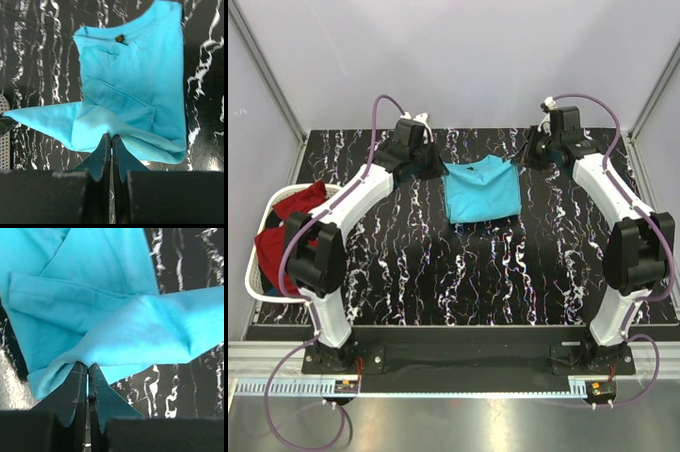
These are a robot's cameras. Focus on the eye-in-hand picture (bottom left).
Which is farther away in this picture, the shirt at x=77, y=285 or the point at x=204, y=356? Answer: the point at x=204, y=356
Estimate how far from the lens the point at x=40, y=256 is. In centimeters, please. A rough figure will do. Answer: 28cm
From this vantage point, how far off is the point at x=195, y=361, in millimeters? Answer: 438mm
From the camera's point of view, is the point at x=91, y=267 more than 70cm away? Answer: nope
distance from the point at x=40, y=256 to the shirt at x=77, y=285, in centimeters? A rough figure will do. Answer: 5cm
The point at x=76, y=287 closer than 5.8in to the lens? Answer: nope
